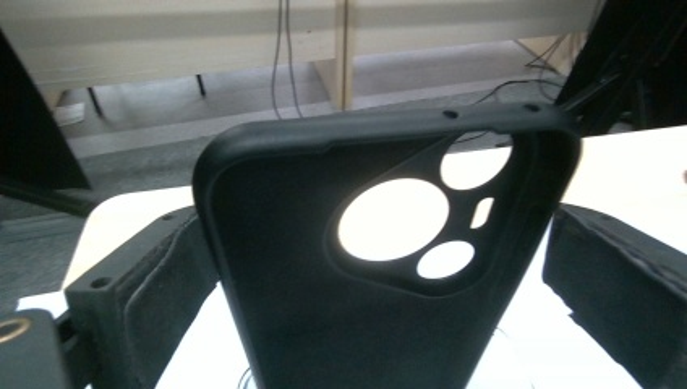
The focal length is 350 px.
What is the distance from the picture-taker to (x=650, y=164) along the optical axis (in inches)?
13.38

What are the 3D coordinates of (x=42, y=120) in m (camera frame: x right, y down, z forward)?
(-0.751, -0.183, 0.868)

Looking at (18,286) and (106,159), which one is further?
(106,159)

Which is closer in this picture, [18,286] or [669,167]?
[669,167]

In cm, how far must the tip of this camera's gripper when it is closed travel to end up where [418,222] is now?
15.7

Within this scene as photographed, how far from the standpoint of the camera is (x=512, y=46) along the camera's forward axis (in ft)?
6.529

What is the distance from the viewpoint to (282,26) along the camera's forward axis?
1167 millimetres

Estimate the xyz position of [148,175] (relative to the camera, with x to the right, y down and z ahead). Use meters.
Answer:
(-0.718, -0.067, 1.280)

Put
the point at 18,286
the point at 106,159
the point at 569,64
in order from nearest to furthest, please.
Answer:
the point at 18,286 < the point at 106,159 < the point at 569,64

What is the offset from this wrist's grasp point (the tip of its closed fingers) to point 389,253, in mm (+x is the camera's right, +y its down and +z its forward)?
(21, 33, 123)

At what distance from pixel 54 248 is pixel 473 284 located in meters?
1.332

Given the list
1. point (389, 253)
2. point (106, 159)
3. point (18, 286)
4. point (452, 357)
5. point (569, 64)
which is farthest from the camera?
point (569, 64)

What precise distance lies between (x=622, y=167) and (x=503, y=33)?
1308 millimetres

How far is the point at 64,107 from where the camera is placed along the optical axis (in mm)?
1540

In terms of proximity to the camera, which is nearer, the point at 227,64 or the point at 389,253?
the point at 389,253

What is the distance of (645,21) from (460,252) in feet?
4.319

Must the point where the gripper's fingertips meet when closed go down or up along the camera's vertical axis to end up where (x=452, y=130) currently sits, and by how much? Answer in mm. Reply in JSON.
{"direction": "up", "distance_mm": 20}

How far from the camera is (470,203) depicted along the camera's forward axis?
0.088 metres

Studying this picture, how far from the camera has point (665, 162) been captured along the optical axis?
1.122 ft

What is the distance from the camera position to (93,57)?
110.0cm

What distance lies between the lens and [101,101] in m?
1.586

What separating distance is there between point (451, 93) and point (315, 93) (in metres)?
0.641

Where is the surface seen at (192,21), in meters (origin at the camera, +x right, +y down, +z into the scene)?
(-0.478, -0.540, 1.094)

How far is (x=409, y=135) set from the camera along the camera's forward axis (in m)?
0.061

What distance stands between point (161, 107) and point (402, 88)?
1.106 metres

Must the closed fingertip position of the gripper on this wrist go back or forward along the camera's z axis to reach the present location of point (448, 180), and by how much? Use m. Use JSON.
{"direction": "forward", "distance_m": 0.196}
